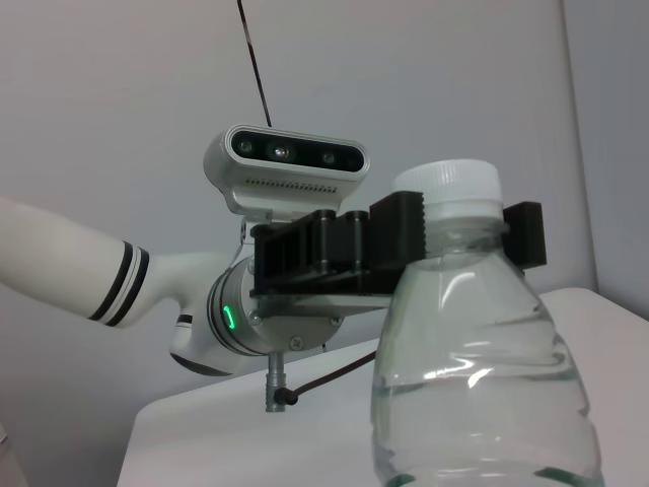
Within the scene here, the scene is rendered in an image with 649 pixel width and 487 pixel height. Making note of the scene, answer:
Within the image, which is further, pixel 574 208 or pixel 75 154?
pixel 574 208

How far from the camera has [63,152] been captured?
2.301ft

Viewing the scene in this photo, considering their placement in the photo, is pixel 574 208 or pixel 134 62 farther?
pixel 574 208

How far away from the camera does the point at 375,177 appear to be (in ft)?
2.54

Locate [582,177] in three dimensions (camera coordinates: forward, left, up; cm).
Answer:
(80.9, -32.8, 8.9)

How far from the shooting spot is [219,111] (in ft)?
2.37

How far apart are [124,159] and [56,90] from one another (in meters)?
0.10

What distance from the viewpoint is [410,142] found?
0.77 metres

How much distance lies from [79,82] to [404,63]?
0.38m

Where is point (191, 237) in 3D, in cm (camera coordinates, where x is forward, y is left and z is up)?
(74.8, 17.1, 0.9)

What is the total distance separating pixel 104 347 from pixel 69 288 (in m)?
0.39

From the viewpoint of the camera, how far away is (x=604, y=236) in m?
0.79

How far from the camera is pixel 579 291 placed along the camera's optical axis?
0.82 m

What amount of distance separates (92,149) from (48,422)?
34.4 centimetres

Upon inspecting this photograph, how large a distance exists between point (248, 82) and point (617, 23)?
1.344 feet

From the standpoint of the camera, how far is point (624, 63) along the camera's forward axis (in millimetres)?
668

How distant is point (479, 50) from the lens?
2.492 ft

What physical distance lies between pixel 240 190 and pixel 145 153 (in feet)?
1.44

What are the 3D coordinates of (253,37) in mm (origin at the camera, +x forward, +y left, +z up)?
(717, 91, 241)

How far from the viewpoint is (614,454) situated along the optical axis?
19.94 inches
